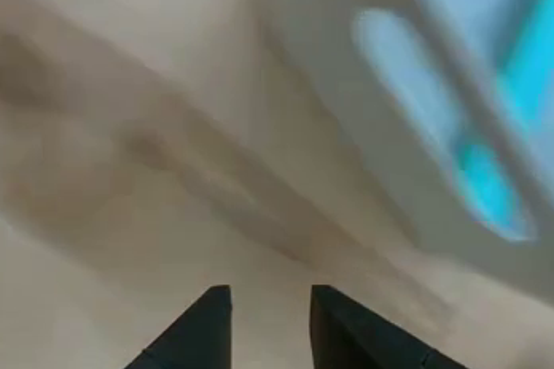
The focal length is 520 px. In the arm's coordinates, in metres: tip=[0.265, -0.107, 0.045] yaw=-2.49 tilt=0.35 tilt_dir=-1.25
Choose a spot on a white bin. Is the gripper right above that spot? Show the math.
White bin: at (417, 77)
Spot straight below the gripper: (244, 274)
Offset right in the image ≈ 0.056 m
Offset up in the image ≈ 0.064 m
Image right, in the arm's axes = (cos(yaw), sin(yaw)) = (cos(-2.49), sin(-2.49)) = (-0.795, -0.606)
Image up, in the arm's axes = (-sin(yaw), cos(yaw)) = (0.606, -0.795)
Move = offset right × image right + offset up × image up = 0.056 × (-0.795, -0.606) + 0.064 × (0.606, -0.795) = (-0.006, -0.085) m
Target = tip + move = (0.265, -0.107) + (-0.006, -0.085) = (0.259, -0.192) m
Distance to move = √((-0.006)² + (-0.085)²) = 0.085 m
Lined up (within 0.02 m)? 0.085 ≥ 0.02, so no
